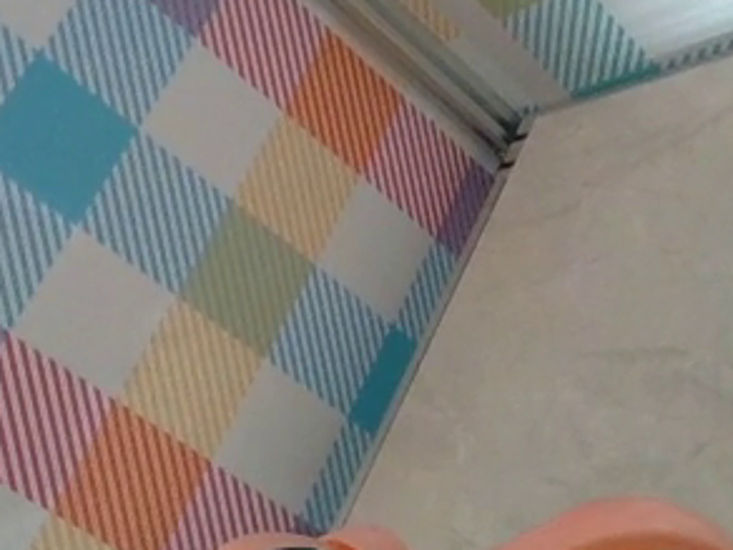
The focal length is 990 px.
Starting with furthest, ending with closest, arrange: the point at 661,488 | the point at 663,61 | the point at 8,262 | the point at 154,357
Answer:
1. the point at 663,61
2. the point at 154,357
3. the point at 8,262
4. the point at 661,488

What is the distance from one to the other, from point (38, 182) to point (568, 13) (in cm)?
40.1

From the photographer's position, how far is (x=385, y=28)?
811mm

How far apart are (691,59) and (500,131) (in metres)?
0.190

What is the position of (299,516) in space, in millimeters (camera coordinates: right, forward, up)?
(-52, 750, -184)

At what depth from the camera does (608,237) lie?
0.650 m

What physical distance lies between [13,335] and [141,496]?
0.144m

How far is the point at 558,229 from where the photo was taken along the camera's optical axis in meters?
0.697

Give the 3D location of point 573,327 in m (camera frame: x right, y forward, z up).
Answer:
(0.126, 0.623, -0.033)

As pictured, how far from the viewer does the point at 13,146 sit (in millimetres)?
648

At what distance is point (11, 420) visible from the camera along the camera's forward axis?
629 millimetres

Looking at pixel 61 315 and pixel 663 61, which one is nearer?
pixel 61 315

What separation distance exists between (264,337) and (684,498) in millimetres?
352

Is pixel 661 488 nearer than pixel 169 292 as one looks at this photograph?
Yes

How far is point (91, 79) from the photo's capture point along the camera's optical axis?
686mm

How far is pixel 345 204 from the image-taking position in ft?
2.630

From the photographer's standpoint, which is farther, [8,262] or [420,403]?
[420,403]

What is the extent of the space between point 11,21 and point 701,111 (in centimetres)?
46.2

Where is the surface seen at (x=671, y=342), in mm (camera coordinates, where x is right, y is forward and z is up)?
(164, 553, -37)

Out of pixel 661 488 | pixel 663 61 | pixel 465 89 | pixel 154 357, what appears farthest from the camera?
pixel 465 89

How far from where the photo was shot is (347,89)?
0.815 metres

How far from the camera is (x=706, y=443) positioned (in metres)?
0.496

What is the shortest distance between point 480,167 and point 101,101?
0.352m
